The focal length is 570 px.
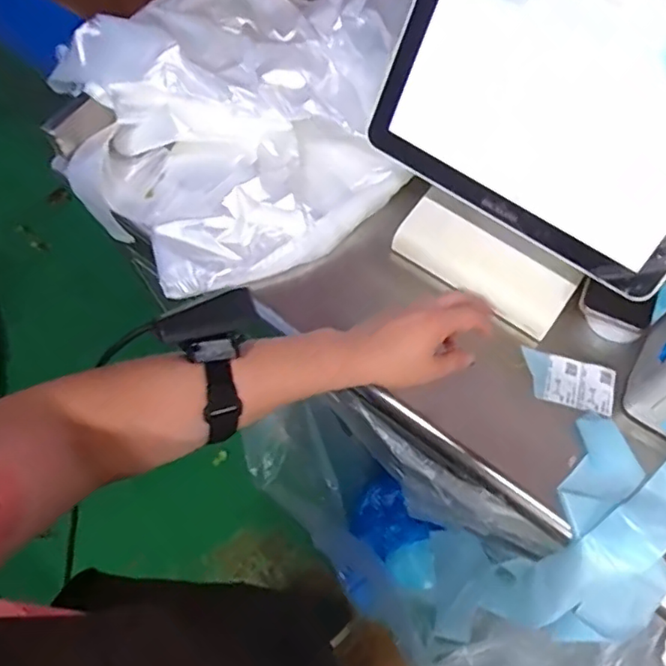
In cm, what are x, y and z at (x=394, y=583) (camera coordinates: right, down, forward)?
(10.2, 41.0, 93.7)

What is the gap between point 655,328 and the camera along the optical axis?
0.653m

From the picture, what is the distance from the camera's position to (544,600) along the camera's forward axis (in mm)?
615

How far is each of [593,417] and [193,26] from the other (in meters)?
0.693

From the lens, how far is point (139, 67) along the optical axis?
0.770m

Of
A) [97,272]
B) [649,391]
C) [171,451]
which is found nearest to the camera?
[171,451]

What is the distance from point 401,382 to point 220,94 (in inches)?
18.75

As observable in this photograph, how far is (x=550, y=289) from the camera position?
0.678 m

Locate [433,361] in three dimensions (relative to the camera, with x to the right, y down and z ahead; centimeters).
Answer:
(8.5, 2.4, 47.4)

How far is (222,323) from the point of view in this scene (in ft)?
1.358

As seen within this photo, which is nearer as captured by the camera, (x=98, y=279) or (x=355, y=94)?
(x=355, y=94)

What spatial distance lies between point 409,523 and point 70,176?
769 millimetres

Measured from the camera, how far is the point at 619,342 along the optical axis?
2.229 feet

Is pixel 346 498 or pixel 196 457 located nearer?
pixel 346 498

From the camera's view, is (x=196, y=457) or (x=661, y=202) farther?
(x=196, y=457)

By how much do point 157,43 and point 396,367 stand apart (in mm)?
551

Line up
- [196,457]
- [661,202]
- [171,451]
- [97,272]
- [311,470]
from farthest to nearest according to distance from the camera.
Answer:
[97,272] → [196,457] → [311,470] → [661,202] → [171,451]

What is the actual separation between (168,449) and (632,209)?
0.462m

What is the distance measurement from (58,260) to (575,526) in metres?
1.425

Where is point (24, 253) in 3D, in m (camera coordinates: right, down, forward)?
(-0.788, -0.206, 1.564)

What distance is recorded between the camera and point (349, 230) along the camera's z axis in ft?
2.454

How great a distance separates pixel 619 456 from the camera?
60.5cm

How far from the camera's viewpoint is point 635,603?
1.862ft
